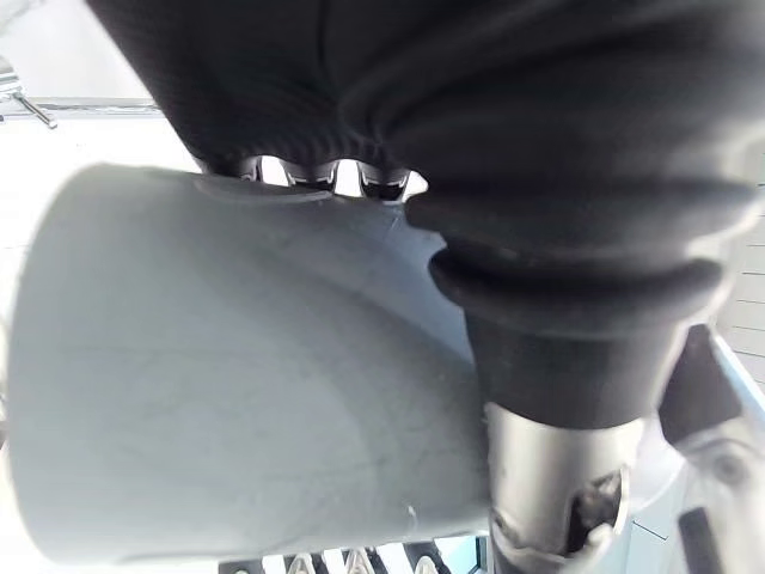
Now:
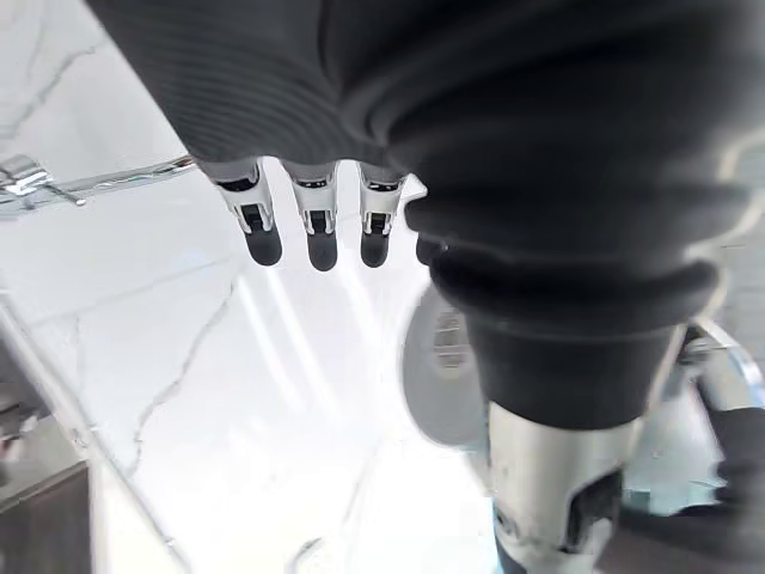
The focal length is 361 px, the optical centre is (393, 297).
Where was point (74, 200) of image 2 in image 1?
[46, 121]
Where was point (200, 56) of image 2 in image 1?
on the gripper
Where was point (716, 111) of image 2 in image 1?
on the gripper
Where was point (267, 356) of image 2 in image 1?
hidden
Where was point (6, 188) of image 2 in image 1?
out of view
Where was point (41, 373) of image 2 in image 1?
out of view
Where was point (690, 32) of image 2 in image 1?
on the gripper
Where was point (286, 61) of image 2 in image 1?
on the gripper
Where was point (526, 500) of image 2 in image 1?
on the gripper
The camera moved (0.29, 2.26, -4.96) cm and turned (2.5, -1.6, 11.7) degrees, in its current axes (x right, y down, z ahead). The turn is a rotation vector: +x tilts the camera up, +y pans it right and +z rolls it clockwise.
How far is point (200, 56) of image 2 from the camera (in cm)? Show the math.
Same point in image 1: it moves with the camera, so can't triangulate
Estimated depth ≈ 6.1 cm
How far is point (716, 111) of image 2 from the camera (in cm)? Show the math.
Same point in image 1: it moves with the camera, so can't triangulate
Estimated depth ≈ 4.6 cm
